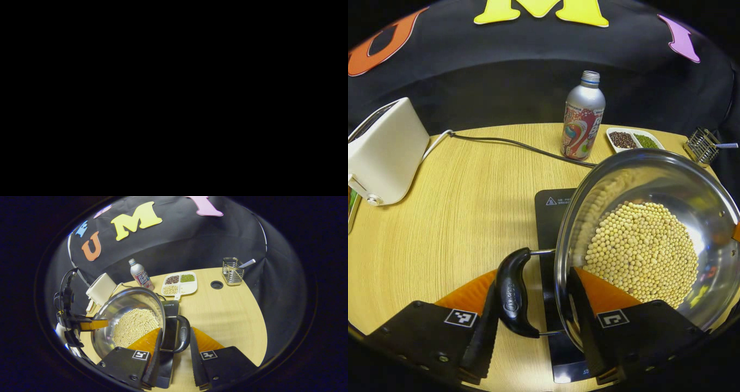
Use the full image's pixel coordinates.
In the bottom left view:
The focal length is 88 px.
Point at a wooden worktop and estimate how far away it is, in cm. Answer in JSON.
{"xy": [231, 318], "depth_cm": 21.6}
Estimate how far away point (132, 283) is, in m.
0.549
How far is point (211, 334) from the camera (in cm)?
20.6
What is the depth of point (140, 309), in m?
0.252
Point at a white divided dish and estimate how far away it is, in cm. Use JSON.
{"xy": [180, 283], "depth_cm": 37.8}
